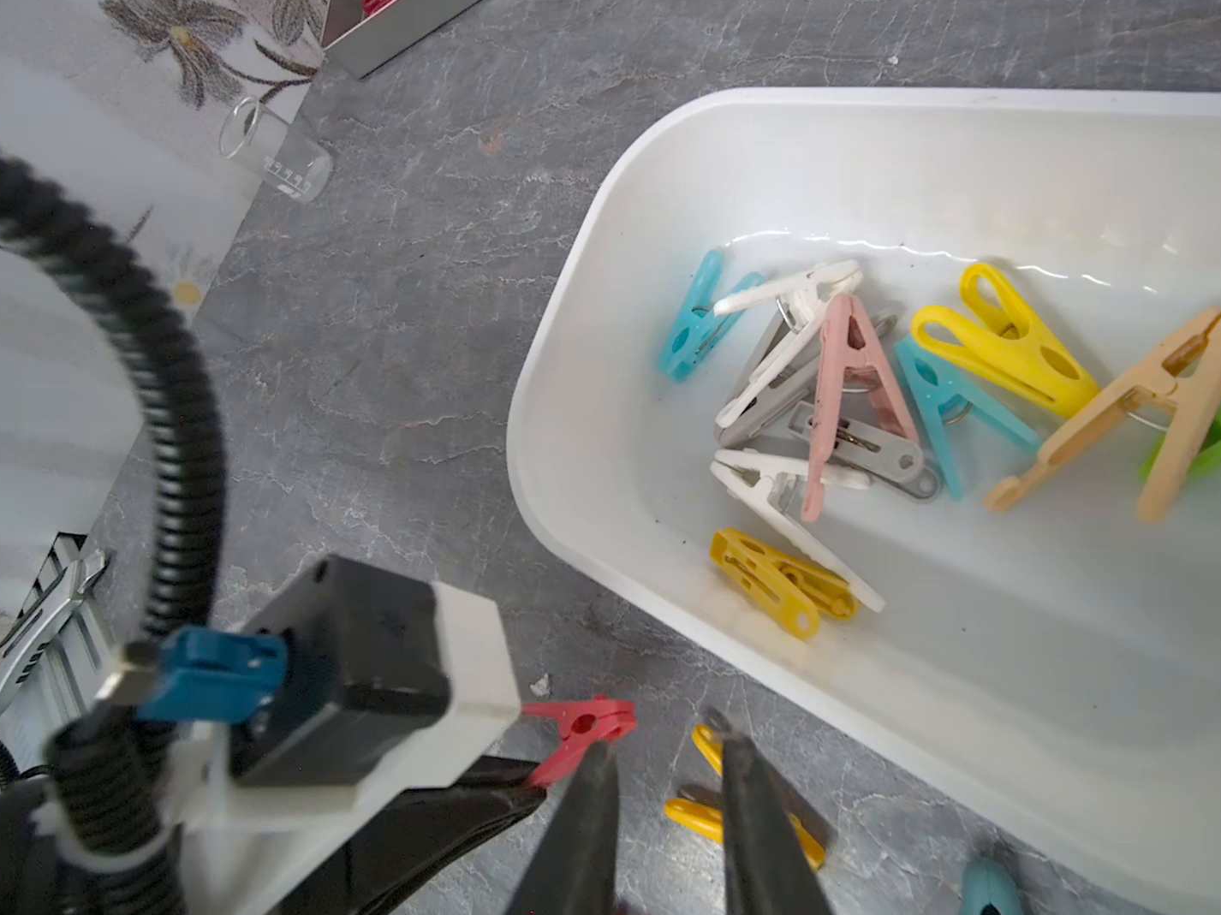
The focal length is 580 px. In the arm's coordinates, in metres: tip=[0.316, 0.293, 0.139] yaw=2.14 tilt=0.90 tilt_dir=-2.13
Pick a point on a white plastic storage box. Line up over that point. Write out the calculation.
White plastic storage box: pixel (1184, 696)
Spot straight below the gripper: (832, 716)
Error right in the image ≈ 0.096 m
Error up in the image ≈ 0.010 m
Image right, in the arm's axes = (cos(yaw), sin(yaw)) = (cos(2.14), sin(2.14)) = (-0.539, 0.842)
Image up, in the arm's axes = (-sin(yaw), cos(yaw)) = (-0.842, -0.539)
Move = error right * image right + error up * image up = 0.096 * (-0.539, 0.842) + 0.010 * (-0.842, -0.539) = (-0.060, 0.075) m
Goal = tip + move = (0.316, 0.293) + (-0.060, 0.075) = (0.256, 0.368) m
Distance to move = sqrt((-0.060)^2 + 0.075^2) = 0.096 m
Already lined up (within 0.02 m)? 0.096 >= 0.02, so no
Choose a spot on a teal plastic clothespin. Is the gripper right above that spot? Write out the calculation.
Teal plastic clothespin: pixel (944, 393)
Spot straight below the gripper: (832, 716)
Error right in the image ≈ 0.049 m
Error up in the image ≈ 0.098 m
Image right, in the arm's axes = (cos(yaw), sin(yaw)) = (cos(2.14), sin(2.14)) = (-0.539, 0.842)
Image up, in the arm's axes = (-sin(yaw), cos(yaw)) = (-0.842, -0.539)
Move = error right * image right + error up * image up = 0.049 * (-0.539, 0.842) + 0.098 * (-0.842, -0.539) = (-0.109, -0.012) m
Goal = tip + move = (0.316, 0.293) + (-0.109, -0.012) = (0.207, 0.281) m
Distance to move = sqrt((-0.109)^2 + (-0.012)^2) = 0.110 m
Lined up (within 0.02 m)? 0.110 >= 0.02, so no
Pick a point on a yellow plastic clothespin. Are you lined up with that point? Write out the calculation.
Yellow plastic clothespin: pixel (1007, 350)
Spot straight below the gripper: (832, 716)
Error right in the image ≈ 0.069 m
Error up in the image ≈ 0.103 m
Image right, in the arm's axes = (cos(yaw), sin(yaw)) = (cos(2.14), sin(2.14)) = (-0.539, 0.842)
Image up, in the arm's axes = (-sin(yaw), cos(yaw)) = (-0.842, -0.539)
Move = error right * image right + error up * image up = 0.069 * (-0.539, 0.842) + 0.103 * (-0.842, -0.539) = (-0.124, 0.003) m
Goal = tip + move = (0.316, 0.293) + (-0.124, 0.003) = (0.192, 0.296) m
Distance to move = sqrt((-0.124)^2 + 0.003^2) = 0.124 m
Lined up (within 0.02 m)? 0.124 >= 0.02, so no
